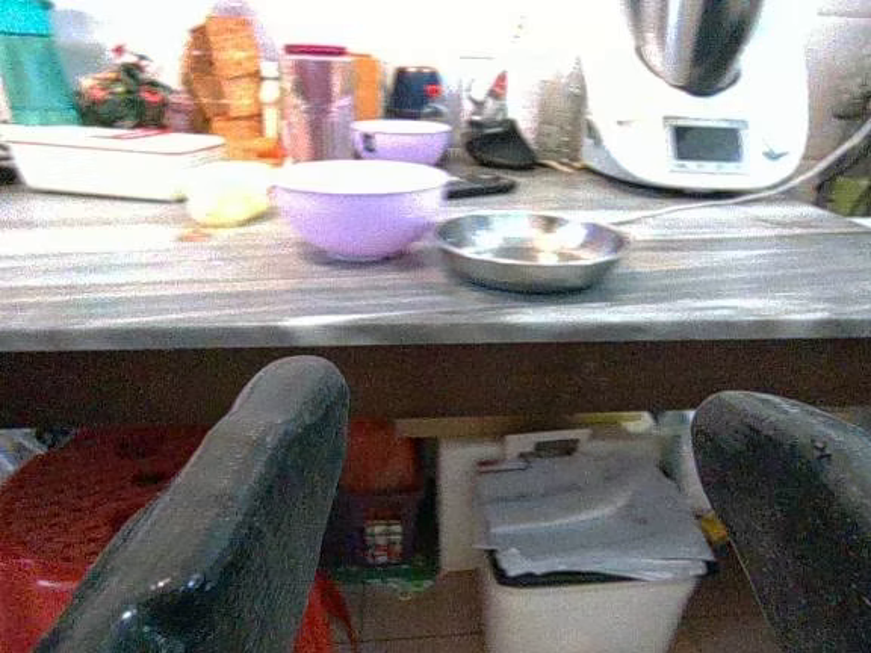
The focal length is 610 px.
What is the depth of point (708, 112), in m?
0.805
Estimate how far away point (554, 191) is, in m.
0.805
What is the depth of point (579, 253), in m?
0.520
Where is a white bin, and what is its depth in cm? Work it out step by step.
Location: (610, 623)
Opposite edges: (484, 616), (675, 631)
Apparent size = √((675 - 484)² + (631 - 616)²) = 192 px
True size ≈ 30.2 cm
Distance = focal length · true size / apparent size = 610 · 30.2 / 192 = 95.9 cm
